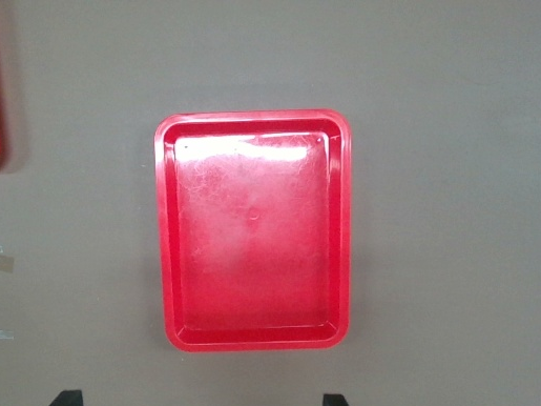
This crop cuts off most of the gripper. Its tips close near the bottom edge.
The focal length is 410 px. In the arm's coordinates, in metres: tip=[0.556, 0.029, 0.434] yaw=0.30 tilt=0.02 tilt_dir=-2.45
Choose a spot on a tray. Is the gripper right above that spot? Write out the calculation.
Tray: at (253, 184)
Going straight down, the gripper lands at: (229, 257)
Gap right in the picture ≈ 0.037 m
Gap up in the picture ≈ 0.106 m
Picture right, in the arm's axes = (cos(yaw), sin(yaw)) = (cos(0.30), sin(0.30)) = (0.955, 0.296)
Picture up, in the arm's axes = (-sin(yaw), cos(yaw)) = (-0.296, 0.955)
Move = gap right × picture right + gap up × picture up = 0.037 × (0.955, 0.296) + 0.106 × (-0.296, 0.955) = (0.004, 0.112) m
New position = tip + move = (0.556, 0.029) + (0.004, 0.112) = (0.560, 0.141) m
Length of the move = √(0.004² + 0.112²) = 0.112 m
Lined up (within 0.02 m)? 0.112 ≥ 0.02, so no
